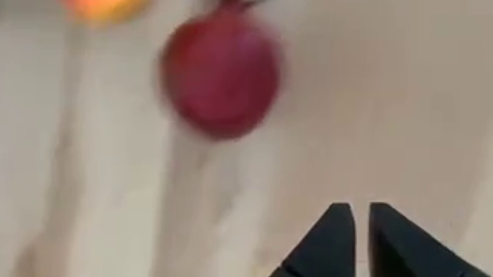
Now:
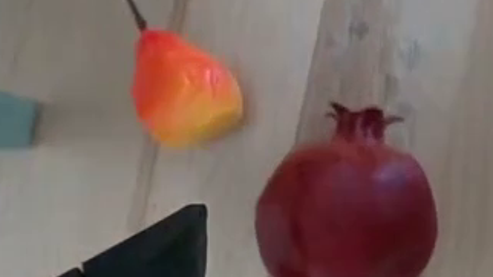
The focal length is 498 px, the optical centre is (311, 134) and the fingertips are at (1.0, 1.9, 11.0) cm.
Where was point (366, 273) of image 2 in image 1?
[229, 101]
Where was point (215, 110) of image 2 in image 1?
out of view
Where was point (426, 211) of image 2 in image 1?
[271, 63]
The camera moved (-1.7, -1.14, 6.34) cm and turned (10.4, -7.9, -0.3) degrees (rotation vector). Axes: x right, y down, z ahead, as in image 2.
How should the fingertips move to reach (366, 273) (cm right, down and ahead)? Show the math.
In image 1: (229, 101)
Lens distortion: small
With the camera's turn undone = (229, 101) rotated by (-10.4, 7.9, 0.3) degrees = (298, 191)
Disparity in y = 191 - 273 = -82 px
Pixels from centre = 191 - 134 = 57 px
Depth = (focal length * move down - pixels from centre * move ahead) / disparity = (498 * (-1.14) - 57 * 6.34) / (-82) = (-567.72 - 361.38) / (-82) = -929.1 / (-82) = 11.3 cm
Right of the camera = (x - centre x) * depth / focal length = (366 - 311) * 11.3 / 498 = 1.2 cm
Down from the camera = (y - centre y) * depth / focal length = (273 - 134) * 11.3 / 498 = 3.2 cm
From the fingertips = (right, down, depth) - fingertips = (1.2, 3.2, 11.3) - (1.0, 1.9, 11.0) = (0.2, 1.3, 0.3) cm
Between the fingers? maybe
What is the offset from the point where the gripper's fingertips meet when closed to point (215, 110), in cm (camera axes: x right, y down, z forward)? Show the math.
In image 1: out of view, so can't triangulate
Estimated depth ~ 13.7 cm
Right of the camera = (x - centre x) * depth / focal length = (215 - 311) * 13.7 / 498 = -2.6 cm
Down from the camera = (y - centre y) * depth / focal length = (110 - 134) * 13.7 / 498 = -0.7 cm
From the fingertips = (right, down, depth) - fingertips = (-2.6, -0.7, 13.7) - (1.0, 1.9, 11.0) = (-3.6, -2.6, 2.7) cm
Between the fingers? no
